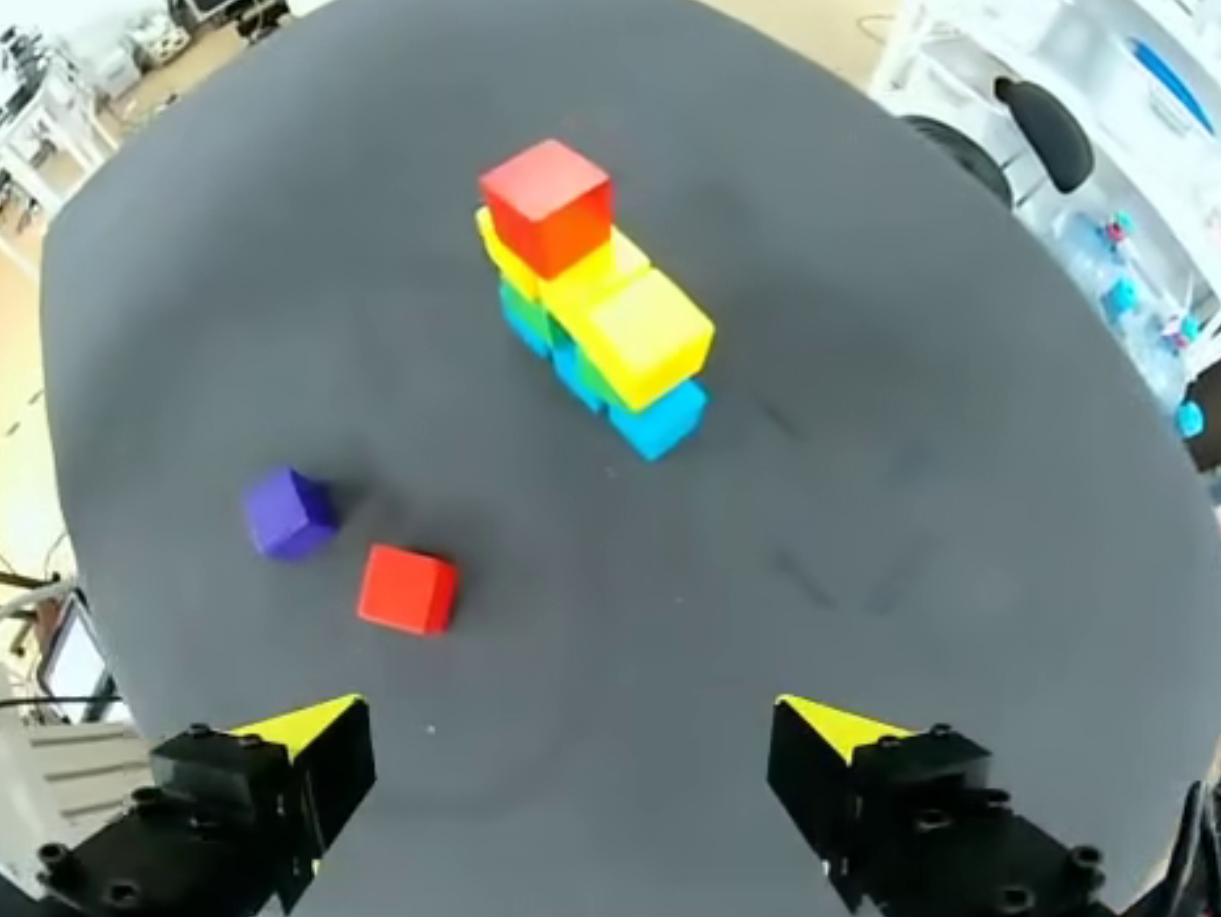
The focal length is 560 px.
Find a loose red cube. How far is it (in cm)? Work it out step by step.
Position in the image: (410, 588)
Edge pixels: (400, 629), (417, 552)
Apparent size = √((417 − 400)² + (629 − 552)²) = 79 px
Actual size ≈ 3.1 cm
Depth = focal length × actual size / apparent size = 560 × 3.1 / 79 = 22.0 cm
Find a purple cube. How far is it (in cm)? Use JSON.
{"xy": [289, 512], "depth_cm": 21.6}
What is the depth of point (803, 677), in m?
0.22
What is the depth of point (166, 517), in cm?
25.1
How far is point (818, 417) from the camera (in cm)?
25.0
